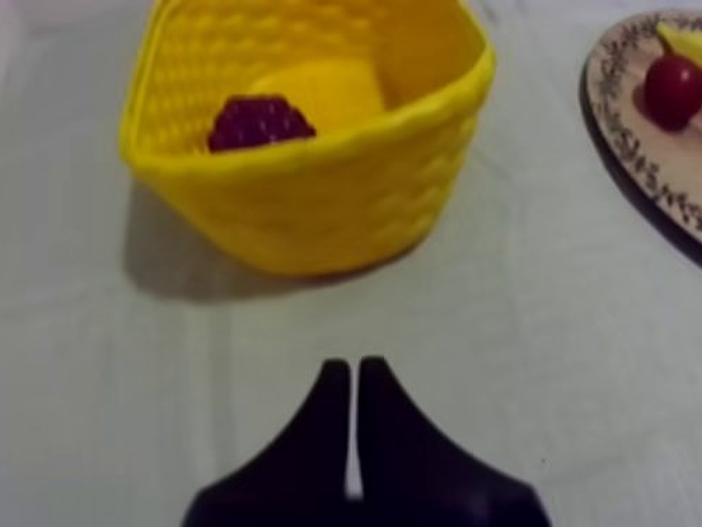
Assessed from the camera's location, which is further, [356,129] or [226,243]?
[226,243]

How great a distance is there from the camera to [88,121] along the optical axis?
1.471 feet

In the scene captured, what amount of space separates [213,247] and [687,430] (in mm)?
304

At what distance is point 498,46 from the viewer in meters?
0.424

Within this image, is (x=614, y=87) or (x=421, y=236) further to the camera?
(x=614, y=87)

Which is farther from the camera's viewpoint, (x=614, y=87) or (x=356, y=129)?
(x=614, y=87)

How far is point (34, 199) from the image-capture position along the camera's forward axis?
403mm

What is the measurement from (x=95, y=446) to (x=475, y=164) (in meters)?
0.300

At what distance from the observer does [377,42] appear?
0.407m

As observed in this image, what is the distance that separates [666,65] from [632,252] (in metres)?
0.153

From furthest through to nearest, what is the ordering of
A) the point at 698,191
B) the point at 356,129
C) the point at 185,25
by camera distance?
the point at 185,25 > the point at 698,191 > the point at 356,129

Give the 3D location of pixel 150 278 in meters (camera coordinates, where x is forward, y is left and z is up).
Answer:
(0.338, 0.131, -0.009)

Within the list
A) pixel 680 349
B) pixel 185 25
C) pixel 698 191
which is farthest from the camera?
pixel 185 25

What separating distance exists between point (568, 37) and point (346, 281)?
0.306 m

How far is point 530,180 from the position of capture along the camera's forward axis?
0.343m

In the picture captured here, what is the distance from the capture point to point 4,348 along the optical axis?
324 millimetres

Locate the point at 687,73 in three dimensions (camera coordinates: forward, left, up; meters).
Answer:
(0.320, -0.244, 0.137)

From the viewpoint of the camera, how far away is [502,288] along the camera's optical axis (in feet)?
0.990

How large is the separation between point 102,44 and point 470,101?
1.582ft

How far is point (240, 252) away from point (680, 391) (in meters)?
0.256

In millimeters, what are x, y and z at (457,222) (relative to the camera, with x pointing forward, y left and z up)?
(332, -66, 26)

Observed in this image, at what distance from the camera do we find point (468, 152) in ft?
1.189

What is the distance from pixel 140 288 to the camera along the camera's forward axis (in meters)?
0.334
